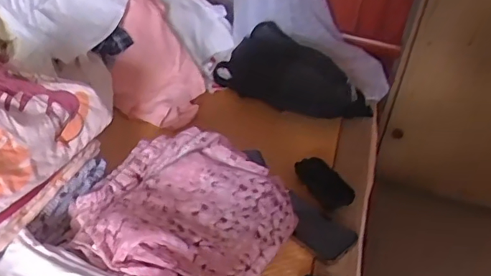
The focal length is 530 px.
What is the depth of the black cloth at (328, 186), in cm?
83.8
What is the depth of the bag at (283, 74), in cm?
102.0
